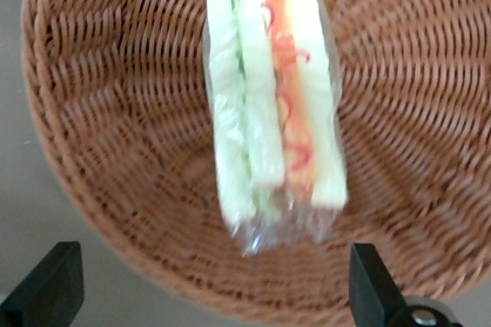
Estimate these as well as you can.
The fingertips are 0.132 m off the table.
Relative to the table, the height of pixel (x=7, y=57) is 0.000 m.
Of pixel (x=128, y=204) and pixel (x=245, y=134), pixel (x=128, y=204) is lower.
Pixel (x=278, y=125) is 0.110 m above the table.
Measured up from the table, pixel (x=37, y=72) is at 0.053 m.
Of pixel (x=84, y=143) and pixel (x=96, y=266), pixel (x=84, y=143) is higher.
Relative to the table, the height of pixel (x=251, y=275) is 0.037 m.
